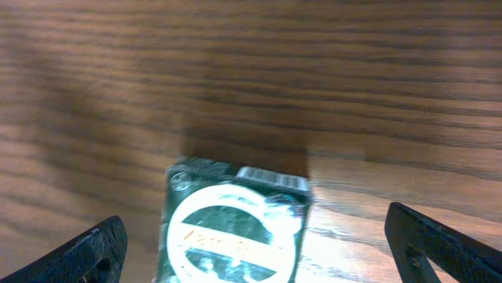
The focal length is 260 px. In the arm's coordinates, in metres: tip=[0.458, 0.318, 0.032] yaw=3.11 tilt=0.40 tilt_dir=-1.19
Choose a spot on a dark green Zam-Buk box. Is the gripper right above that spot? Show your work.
Dark green Zam-Buk box: at (236, 208)
Going straight down, the gripper lands at: (251, 225)
Gap right in the image ≈ -0.007 m
Gap up in the image ≈ 0.007 m
Image right, in the arm's axes = (cos(yaw), sin(yaw)) = (cos(3.11), sin(3.11)) = (-1.000, 0.032)
Image up, in the arm's axes = (-sin(yaw), cos(yaw)) = (-0.032, -1.000)
Move = gap right × image right + gap up × image up = -0.007 × (-1.000, 0.032) + 0.007 × (-0.032, -1.000) = (0.007, -0.007) m
Target = tip + move = (0.458, 0.318) + (0.007, -0.007) = (0.465, 0.311) m
Length of the move = √(0.007² + (-0.007)²) = 0.010 m
Lined up (within 0.02 m)? 0.010 < 0.02, so yes
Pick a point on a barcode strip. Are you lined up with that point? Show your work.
Barcode strip: at (260, 175)
Going straight down, the gripper lands at: (251, 225)
Gap right in the image ≈ 0.001 m
Gap up in the image ≈ 0.018 m
Image right, in the arm's axes = (cos(yaw), sin(yaw)) = (cos(3.11), sin(3.11)) = (-1.000, 0.032)
Image up, in the arm's axes = (-sin(yaw), cos(yaw)) = (-0.032, -1.000)
Move = gap right × image right + gap up × image up = 0.001 × (-1.000, 0.032) + 0.018 × (-0.032, -1.000) = (-0.002, -0.018) m
Target = tip + move = (0.458, 0.318) + (-0.002, -0.018) = (0.456, 0.300) m
Length of the move = √((-0.002)² + (-0.018)²) = 0.018 m
Lined up (within 0.02 m)? 0.018 < 0.02, so yes
